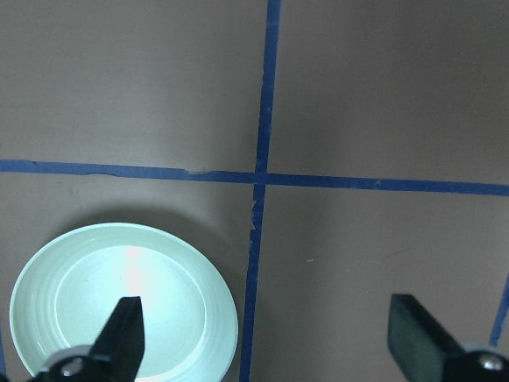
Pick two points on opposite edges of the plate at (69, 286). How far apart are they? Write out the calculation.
Actual size ≈ 19.3 cm
Edges: (18, 276), (234, 349)
Size in pixels = √((234 − 18)² + (349 − 276)²) = 228 px
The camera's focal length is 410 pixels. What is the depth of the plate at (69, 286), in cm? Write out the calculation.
Depth = focal length × actual size / size in pixels = 410 × 19.3 / 228 = 34.7 cm
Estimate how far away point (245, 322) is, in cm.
38.3
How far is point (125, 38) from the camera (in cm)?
31.1
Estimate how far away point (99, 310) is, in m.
0.370
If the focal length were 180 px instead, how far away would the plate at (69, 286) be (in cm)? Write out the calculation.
Depth = focal length × actual size / size in pixels = 180 × 19.3 / 228 = 15.2 cm
